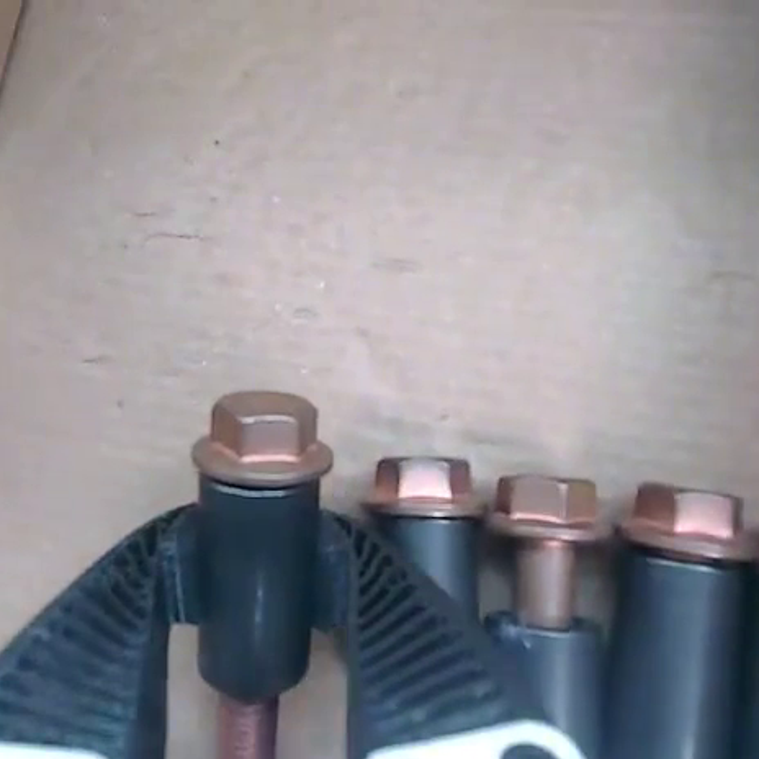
Q1. Tell me the width of the black sleeve in the real world. Tell me briefly.
A1. Edge to edge, the black sleeve spans 1.8 cm.

Q2. The copper bolt and the cardboard box: which of them is farther from the lens? Use a full sentence.
A2. Between the cardboard box and the copper bolt, the one that lies farther from the camera is the cardboard box.

Q3. What is the true 3D distance from the cardboard box near (303,197) to the copper bolt near (259,439)? Use a full sentence.
A3. distance from the cardboard box to the copper bolt is roughly 7.5 cm

Q4. From where this photo was taken, how far away is the black sleeve? Use a full sentence.
A4. In this image, the depth of the black sleeve is roughly 11.1 cm.

